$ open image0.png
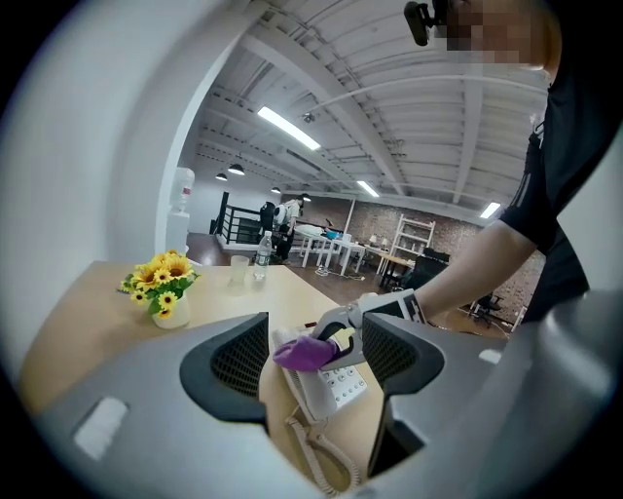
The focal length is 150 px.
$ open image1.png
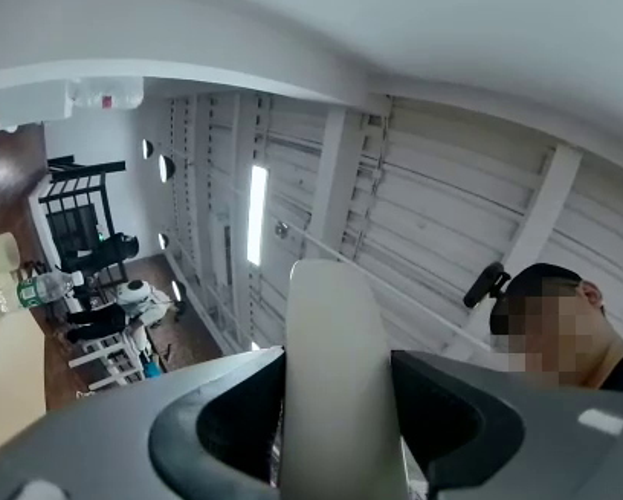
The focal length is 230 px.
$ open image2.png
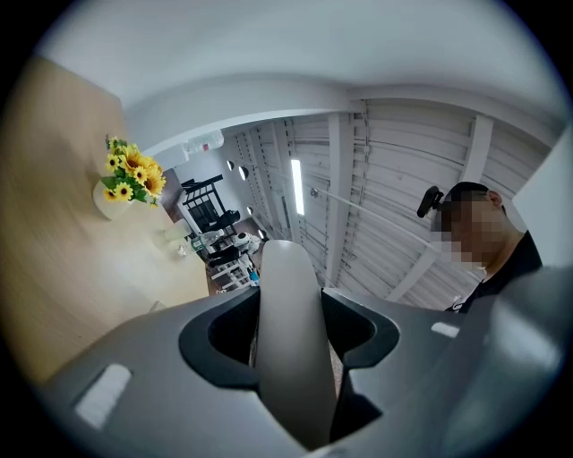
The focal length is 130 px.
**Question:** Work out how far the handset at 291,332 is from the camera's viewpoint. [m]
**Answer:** Roughly 0.07 m from the viewpoint.

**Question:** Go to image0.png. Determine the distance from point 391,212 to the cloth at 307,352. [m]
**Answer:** 5.50 m

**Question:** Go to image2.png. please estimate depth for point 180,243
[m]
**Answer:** Depth: 0.57 m.

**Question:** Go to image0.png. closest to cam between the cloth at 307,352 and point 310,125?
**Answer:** The cloth at 307,352.

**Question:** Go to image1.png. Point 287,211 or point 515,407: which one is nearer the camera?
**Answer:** The closer one is point 515,407.

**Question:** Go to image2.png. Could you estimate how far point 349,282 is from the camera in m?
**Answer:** It's about 3.51 m away.

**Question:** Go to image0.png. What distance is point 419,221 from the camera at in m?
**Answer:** 4.15 m or so.

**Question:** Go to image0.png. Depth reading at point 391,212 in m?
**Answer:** Close to 4.74 m.

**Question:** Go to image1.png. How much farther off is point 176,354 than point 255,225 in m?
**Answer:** Depth difference is 2.11 m.

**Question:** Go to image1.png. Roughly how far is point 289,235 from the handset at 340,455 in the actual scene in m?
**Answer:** My estimate is 3.20 m.

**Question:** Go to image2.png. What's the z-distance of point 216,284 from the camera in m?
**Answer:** 2.89 m, roughly.

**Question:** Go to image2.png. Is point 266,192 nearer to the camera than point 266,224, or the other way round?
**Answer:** point 266,192

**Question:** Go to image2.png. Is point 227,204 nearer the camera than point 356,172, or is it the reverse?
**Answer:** Point 356,172 is closer.

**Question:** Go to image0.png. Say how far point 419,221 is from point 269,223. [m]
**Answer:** Approximately 4.53 m.

